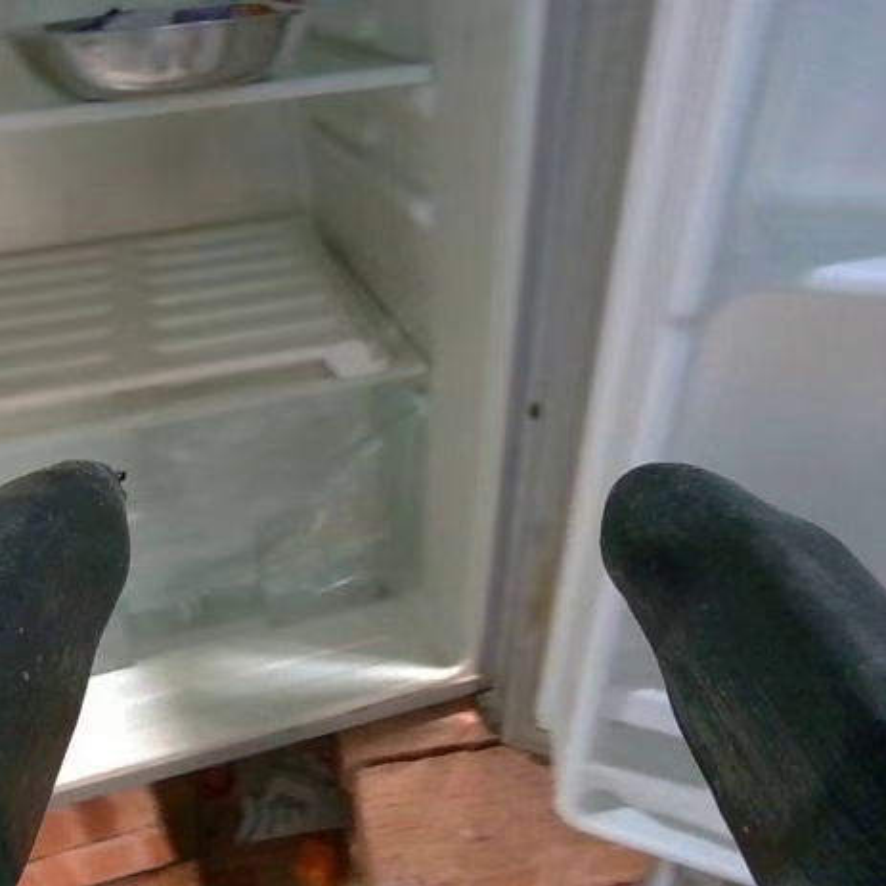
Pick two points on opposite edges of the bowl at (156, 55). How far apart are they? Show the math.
Real size ≈ 11.9 cm
Edges: (31, 63), (279, 49)
Apparent size = √((279 − 31)² + (63 − 49)²) = 248 px
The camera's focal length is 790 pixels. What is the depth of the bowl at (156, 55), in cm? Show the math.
Depth = focal length × real size ÷ apparent size = 790 × 11.9 ÷ 248 = 37.9 cm
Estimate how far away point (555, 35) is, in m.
0.324
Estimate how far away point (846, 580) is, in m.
0.068
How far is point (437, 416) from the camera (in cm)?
53.2
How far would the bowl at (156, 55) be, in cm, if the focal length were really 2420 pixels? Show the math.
Depth = focal length × real size ÷ apparent size = 2420 × 11.9 ÷ 248 = 116.1 cm
